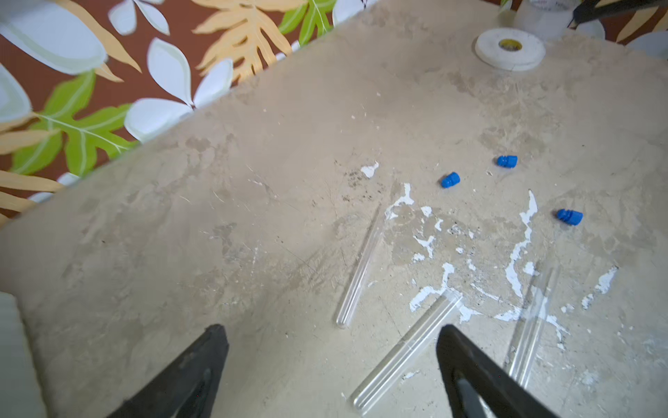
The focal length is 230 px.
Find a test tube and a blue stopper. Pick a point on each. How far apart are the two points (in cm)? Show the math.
Test tube: pixel (344, 318), depth: about 25.9 cm
Blue stopper: pixel (571, 216), depth: about 28.4 cm
Offset across the image: about 29.6 cm
Depth offset = 28.4 - 25.9 = 2.5 cm
Total distance = sqrt(offset across the image^2 + depth offset^2) = sqrt(29.6^2 + 2.5^2) = 29.7 cm
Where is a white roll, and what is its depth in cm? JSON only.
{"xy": [509, 48], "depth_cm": 45.5}
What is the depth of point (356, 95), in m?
0.432
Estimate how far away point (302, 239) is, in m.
0.306
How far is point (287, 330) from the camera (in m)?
0.257
